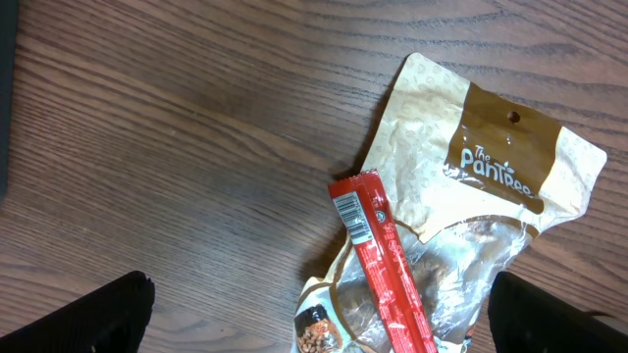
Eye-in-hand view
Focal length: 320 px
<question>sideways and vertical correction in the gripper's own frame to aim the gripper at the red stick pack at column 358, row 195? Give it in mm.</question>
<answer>Right by 28 mm, then down by 27 mm.</answer>
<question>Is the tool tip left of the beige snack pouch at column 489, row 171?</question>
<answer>Yes.</answer>
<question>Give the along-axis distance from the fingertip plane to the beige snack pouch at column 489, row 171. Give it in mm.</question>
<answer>103 mm.</answer>
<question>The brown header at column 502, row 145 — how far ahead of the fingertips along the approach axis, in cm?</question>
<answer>11.2 cm.</answer>
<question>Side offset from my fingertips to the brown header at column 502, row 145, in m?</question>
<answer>Right by 0.115 m.</answer>
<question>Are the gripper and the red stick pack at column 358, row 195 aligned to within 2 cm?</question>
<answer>No.</answer>
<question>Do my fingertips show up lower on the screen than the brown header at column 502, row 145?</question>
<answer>Yes.</answer>
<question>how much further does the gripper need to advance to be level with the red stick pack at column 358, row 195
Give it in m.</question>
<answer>0.105 m.</answer>
